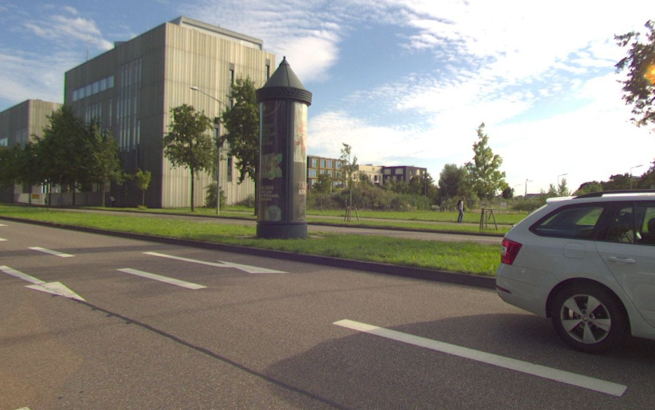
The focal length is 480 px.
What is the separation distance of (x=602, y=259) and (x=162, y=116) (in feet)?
213

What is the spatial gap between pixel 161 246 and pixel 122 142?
210 feet

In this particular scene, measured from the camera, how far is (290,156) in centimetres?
1412

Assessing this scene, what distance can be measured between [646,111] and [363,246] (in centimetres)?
1653

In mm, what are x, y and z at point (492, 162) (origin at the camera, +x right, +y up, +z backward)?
(8281, 2107, -23759)

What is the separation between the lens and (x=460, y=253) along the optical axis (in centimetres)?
1012

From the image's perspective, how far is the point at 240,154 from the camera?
1528 inches

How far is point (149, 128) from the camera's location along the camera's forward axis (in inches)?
2605

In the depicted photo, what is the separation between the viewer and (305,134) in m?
14.7

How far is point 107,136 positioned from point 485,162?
194 ft

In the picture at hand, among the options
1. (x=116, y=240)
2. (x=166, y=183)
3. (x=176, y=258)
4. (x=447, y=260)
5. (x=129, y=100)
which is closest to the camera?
(x=447, y=260)

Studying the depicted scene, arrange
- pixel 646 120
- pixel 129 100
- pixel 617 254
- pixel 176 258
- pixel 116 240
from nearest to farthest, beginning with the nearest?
pixel 617 254 < pixel 176 258 < pixel 116 240 < pixel 646 120 < pixel 129 100

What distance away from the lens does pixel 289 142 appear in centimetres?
1411

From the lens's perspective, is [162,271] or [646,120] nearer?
[162,271]

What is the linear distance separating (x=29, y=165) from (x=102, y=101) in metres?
13.9

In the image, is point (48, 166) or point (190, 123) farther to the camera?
point (48, 166)

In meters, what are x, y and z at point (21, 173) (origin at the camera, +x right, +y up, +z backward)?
(-48.27, 5.02, -80.01)

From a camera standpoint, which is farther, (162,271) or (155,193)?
(155,193)

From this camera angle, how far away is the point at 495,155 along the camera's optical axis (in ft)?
77.5

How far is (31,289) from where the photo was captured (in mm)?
7951

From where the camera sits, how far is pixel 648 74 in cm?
1910

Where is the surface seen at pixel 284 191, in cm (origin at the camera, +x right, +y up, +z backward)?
(-122, 38, -1408)

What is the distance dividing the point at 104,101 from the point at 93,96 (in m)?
4.64
